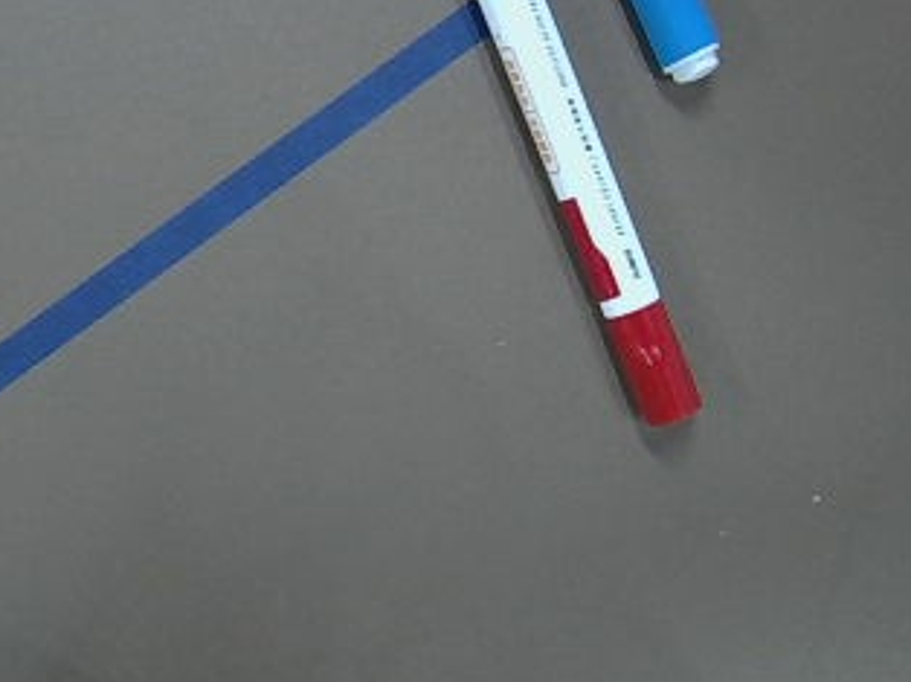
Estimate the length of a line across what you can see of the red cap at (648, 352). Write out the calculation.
Physical size ~ 3.0 cm
Endpoints: (634, 315), (676, 423)
Apparent size = sqrt((676 - 634)**2 + (423 - 315)**2) = 116 px
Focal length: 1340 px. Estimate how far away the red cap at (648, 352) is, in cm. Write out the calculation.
Distance = focal length * physical size / apparent size = 1340 * 3.0 / 116 = 34.7 cm
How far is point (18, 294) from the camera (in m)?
0.34
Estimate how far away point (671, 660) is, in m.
0.36
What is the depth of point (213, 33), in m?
0.34
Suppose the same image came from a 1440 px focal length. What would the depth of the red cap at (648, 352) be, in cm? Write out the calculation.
Distance = focal length * physical size / apparent size = 1440 * 3.0 / 116 = 37.2 cm
